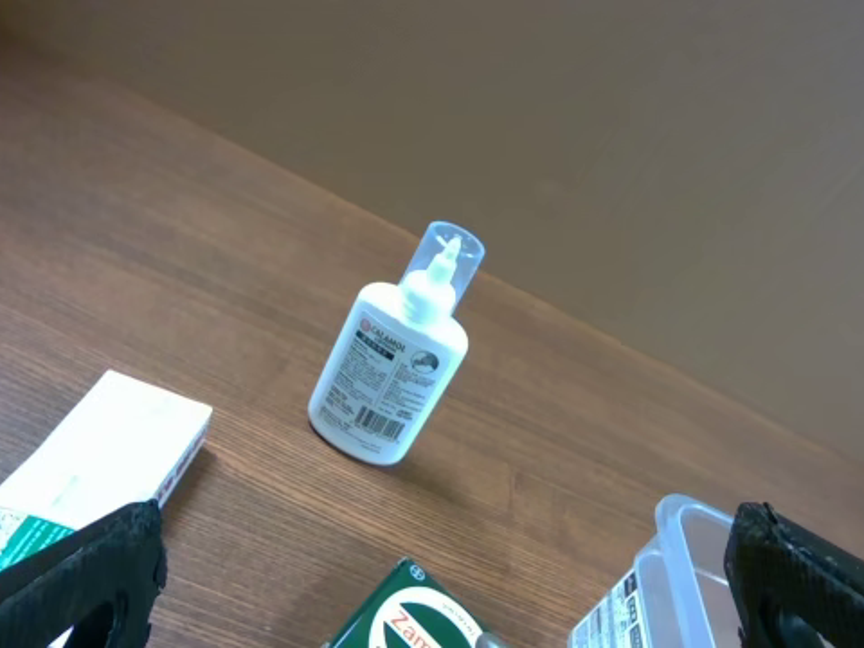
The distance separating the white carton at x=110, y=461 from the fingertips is 19.5 cm.
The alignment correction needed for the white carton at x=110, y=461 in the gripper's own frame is 13.6 cm to the left and 8.0 cm down.
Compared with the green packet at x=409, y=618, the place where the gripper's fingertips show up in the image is higher.
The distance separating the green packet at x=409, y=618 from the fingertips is 16.7 cm.
